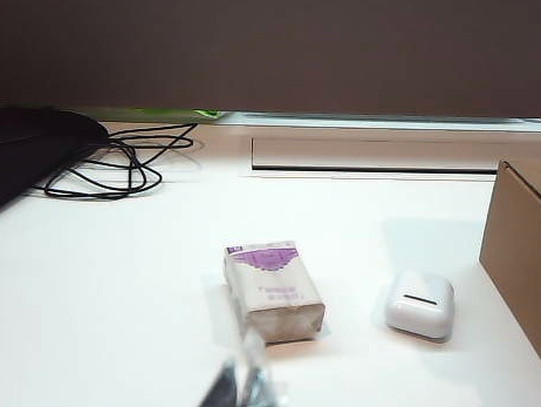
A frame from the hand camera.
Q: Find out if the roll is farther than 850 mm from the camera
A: I can't see the roll here.
Q: Is the grey-purple block farther from the camera than pixel (x=225, y=225)?
A: no
Q: Is the separation between pixel (x=355, y=103) and the camera under 300 mm?
A: no
Q: How far from the camera would you say pixel (x=360, y=35) is? Answer in mm.
A: roughly 619 mm
